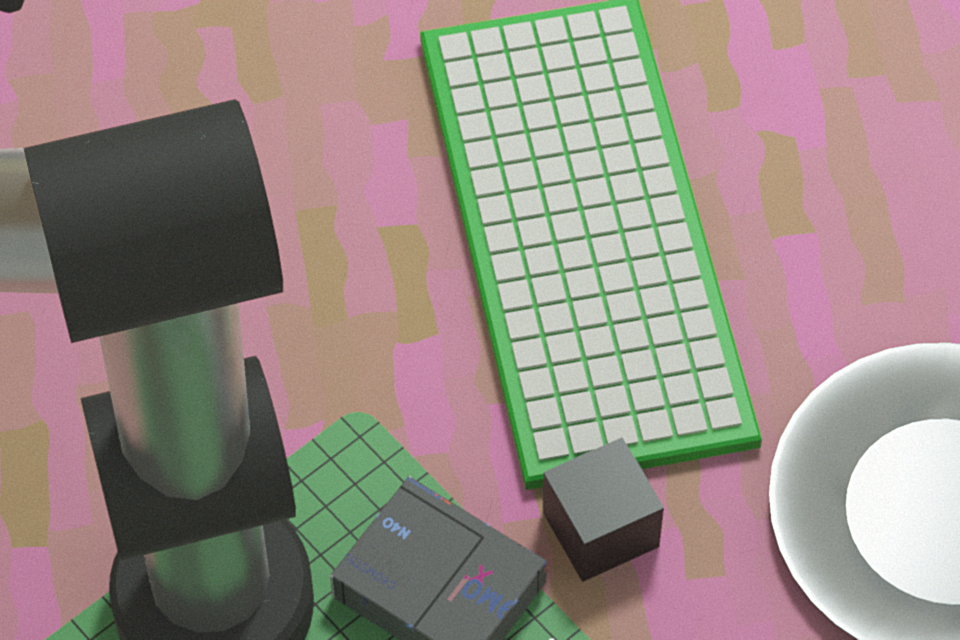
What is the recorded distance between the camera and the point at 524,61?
1.786 meters

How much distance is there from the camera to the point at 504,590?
160.4 cm

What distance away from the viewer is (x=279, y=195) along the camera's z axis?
5.776 feet

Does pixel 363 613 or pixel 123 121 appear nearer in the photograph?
pixel 363 613

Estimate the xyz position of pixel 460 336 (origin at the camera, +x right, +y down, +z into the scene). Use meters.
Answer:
(-0.011, 0.009, 1.713)

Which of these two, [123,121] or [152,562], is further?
[123,121]

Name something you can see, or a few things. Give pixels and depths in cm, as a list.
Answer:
- cube (602, 509): 160.7 cm

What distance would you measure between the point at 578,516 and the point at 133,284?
45.9cm

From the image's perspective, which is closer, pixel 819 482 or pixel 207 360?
pixel 207 360

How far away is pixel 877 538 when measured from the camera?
1.645 meters

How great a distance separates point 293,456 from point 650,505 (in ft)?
0.663

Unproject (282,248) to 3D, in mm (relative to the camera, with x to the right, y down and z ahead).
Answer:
(-111, -40, 1742)

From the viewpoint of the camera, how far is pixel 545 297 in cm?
170.6

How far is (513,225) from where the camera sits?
173.3cm

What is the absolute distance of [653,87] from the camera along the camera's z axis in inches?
70.11

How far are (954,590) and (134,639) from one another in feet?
1.408

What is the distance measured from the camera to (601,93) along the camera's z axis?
1.775 meters

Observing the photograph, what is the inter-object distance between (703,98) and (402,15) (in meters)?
0.185
